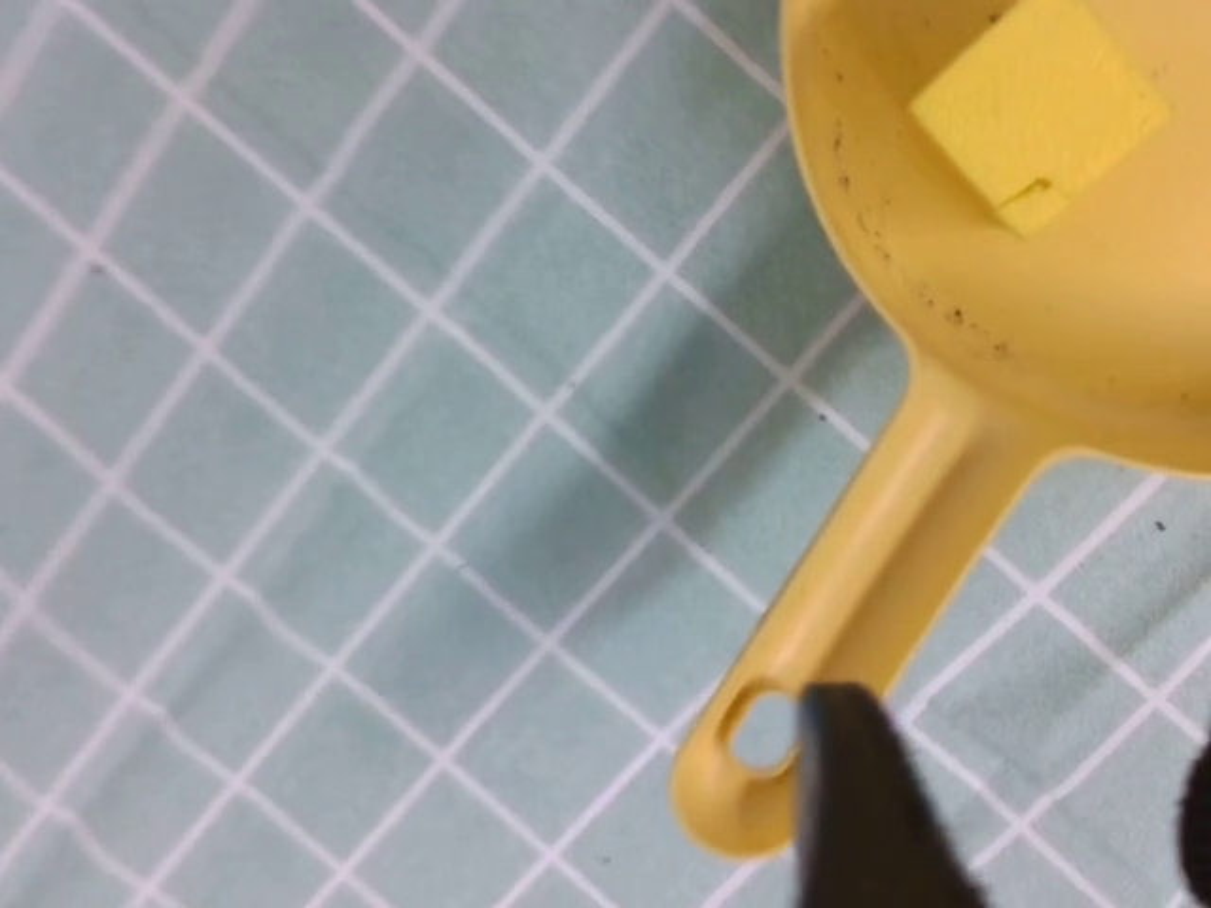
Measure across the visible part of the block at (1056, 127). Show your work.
Real span ~ 4.2 cm
Edges: (980, 39), (1100, 177)
Apparent span = sqrt((1100 - 980)**2 + (177 - 39)**2) = 183 px
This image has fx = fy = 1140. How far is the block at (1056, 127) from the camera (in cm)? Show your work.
Distance = focal length * real span / apparent span = 1140 * 4.2 / 183 = 26.2 cm
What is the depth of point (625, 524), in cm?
32.2
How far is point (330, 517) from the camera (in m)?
0.338
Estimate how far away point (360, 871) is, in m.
0.356
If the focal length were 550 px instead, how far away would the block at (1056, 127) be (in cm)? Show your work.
Distance = focal length * real span / apparent span = 550 * 4.2 / 183 = 12.6 cm
